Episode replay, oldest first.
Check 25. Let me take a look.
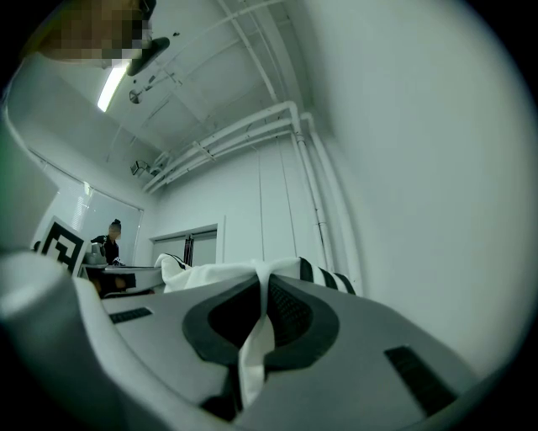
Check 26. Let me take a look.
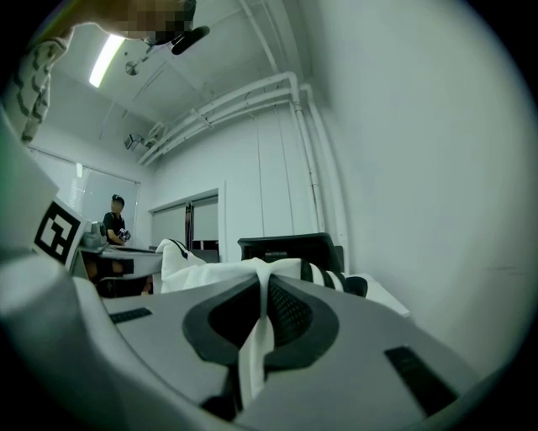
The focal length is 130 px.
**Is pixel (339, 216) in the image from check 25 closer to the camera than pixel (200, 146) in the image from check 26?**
yes

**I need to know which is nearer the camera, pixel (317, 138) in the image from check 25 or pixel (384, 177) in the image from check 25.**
pixel (384, 177) in the image from check 25

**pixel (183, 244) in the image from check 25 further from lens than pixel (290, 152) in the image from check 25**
yes

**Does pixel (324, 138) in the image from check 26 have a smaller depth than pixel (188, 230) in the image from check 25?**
yes

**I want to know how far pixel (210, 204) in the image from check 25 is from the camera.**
~163 cm

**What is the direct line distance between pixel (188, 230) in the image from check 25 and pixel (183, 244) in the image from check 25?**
~34 cm

